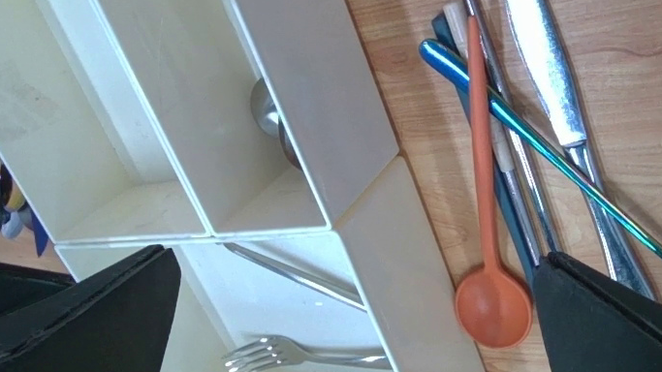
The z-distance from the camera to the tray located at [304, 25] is 254 millimetres.
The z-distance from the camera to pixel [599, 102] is 250 millimetres.
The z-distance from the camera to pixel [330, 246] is 369 millimetres.
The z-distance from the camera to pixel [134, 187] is 437 millimetres.
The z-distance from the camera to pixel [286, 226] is 275 millimetres.
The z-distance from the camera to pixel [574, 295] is 118 millimetres.
